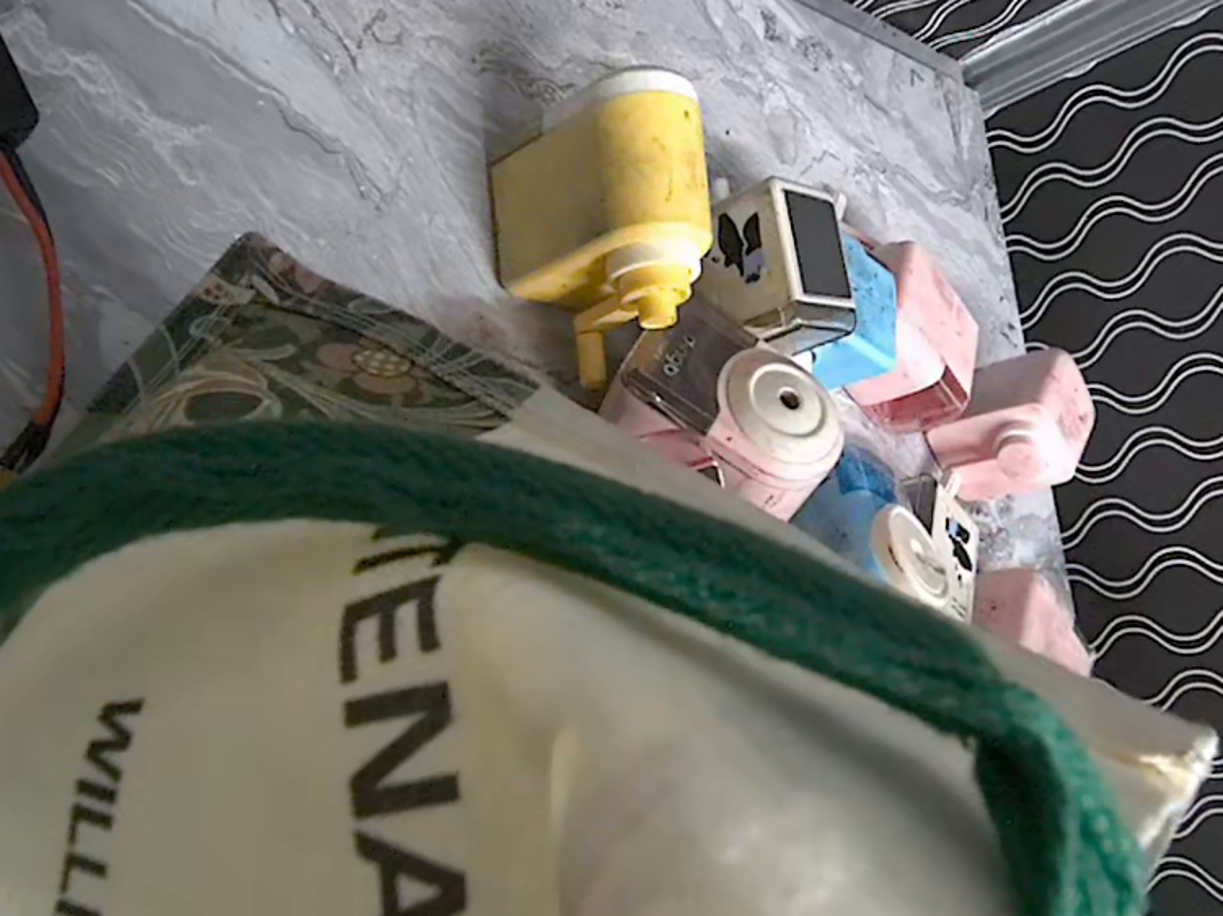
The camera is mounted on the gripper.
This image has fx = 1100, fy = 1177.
[request] quick one: does the pink box near [1015, 444] move right or left to get to the yellow sharpener?
[A] left [B] right
[reply] [A] left
[request] Fingers open to 47 millimeters. Is the yellow sharpener too wide for them?
[A] No [B] Yes
[reply] [B] Yes
[request] Is the pink box near [1015, 444] supposed to come closer to the camera or go farther from the camera to get to the yellow sharpener?
[A] farther [B] closer
[reply] [B] closer
